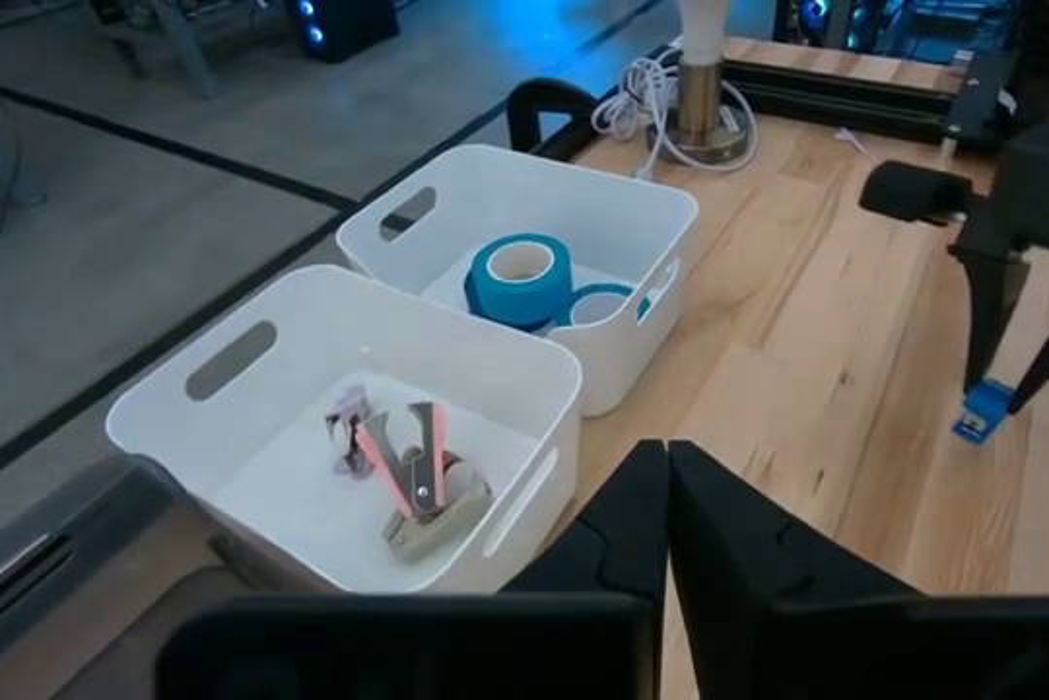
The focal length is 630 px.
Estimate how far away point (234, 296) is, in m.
1.83
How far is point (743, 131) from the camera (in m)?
0.58
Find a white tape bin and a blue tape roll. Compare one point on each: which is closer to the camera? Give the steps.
White tape bin: pixel (224, 419), depth: about 33.5 cm
Blue tape roll: pixel (517, 282), depth: about 37.7 cm
Comparison: 33.5 < 37.7
Answer: white tape bin
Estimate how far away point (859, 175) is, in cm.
54.3
